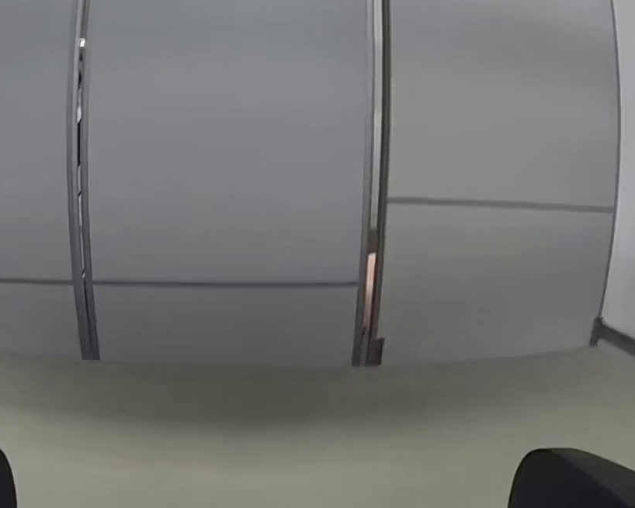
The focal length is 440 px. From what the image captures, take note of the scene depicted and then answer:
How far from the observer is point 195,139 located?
4.438ft

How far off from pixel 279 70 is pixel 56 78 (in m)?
0.754

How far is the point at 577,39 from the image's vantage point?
155.8 cm

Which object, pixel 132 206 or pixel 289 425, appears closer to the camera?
pixel 289 425

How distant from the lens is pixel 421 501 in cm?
68.2

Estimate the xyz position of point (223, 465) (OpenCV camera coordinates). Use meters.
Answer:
(-0.164, 0.394, 0.744)

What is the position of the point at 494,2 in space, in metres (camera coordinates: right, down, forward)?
(0.711, -0.959, 1.454)

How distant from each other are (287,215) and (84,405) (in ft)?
2.872

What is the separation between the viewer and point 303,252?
1.502m

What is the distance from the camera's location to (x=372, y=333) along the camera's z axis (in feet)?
5.285

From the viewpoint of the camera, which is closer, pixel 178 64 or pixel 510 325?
pixel 178 64

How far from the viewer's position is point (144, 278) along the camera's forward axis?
1411 mm

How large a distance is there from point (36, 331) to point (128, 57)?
1.025 m

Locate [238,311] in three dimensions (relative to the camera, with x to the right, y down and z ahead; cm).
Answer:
(-27.0, 20.0, 149.7)

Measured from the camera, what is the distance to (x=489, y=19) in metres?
1.464

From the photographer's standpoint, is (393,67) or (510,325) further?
(510,325)

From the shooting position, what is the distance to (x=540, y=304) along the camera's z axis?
1751 mm

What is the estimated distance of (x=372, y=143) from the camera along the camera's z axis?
148.9 cm

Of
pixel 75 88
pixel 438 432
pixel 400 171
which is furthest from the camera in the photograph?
pixel 400 171

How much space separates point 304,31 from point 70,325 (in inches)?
51.48

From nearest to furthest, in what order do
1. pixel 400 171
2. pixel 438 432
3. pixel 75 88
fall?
pixel 438 432 < pixel 75 88 < pixel 400 171

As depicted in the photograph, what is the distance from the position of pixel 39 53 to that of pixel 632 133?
9.696 ft

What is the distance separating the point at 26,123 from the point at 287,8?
97.0cm
